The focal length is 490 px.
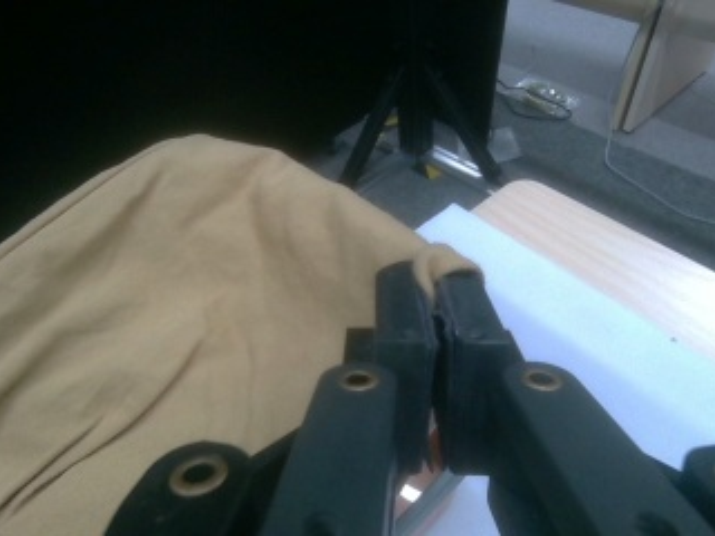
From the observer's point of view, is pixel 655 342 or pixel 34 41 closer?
pixel 655 342

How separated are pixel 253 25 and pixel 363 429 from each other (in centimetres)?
118.7

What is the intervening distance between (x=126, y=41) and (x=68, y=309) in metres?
0.937

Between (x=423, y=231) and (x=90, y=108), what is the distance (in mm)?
851

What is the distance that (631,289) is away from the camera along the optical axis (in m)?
0.371

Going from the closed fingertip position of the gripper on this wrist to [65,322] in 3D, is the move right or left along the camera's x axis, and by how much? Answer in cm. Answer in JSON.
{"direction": "left", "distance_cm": 12.2}

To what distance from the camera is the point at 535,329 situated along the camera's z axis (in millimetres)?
332

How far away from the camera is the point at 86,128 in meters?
0.982

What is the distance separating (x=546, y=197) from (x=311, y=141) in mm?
1077

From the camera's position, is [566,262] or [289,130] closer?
[566,262]

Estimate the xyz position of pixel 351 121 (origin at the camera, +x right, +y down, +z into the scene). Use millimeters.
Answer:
(-15, -445, 1478)

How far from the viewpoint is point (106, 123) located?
1.003m

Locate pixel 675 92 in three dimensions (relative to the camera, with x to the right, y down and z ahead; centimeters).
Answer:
(112.0, -61.7, 164.6)

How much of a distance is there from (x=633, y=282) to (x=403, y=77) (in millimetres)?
1130

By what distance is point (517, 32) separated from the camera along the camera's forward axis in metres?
2.124

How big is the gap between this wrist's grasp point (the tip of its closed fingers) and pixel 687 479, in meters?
0.065

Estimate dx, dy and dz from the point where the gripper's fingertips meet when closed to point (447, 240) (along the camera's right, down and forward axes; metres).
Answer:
(0.061, -0.030, 0.287)

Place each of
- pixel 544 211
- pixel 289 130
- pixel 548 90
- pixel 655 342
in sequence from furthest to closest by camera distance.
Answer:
1. pixel 548 90
2. pixel 289 130
3. pixel 544 211
4. pixel 655 342

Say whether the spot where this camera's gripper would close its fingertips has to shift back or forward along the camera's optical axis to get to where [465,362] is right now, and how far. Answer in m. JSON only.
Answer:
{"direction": "back", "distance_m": 0.035}

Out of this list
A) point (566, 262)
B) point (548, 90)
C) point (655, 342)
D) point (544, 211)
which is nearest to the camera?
point (655, 342)

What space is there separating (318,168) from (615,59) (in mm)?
1298

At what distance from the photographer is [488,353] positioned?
0.077 meters

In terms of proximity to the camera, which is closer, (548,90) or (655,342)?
(655,342)

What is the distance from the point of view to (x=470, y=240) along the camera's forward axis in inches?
15.61

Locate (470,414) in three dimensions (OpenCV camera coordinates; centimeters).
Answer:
(1.8, 2.4, 7.8)

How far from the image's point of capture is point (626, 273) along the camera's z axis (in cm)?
38.1

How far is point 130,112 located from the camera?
102.5 cm
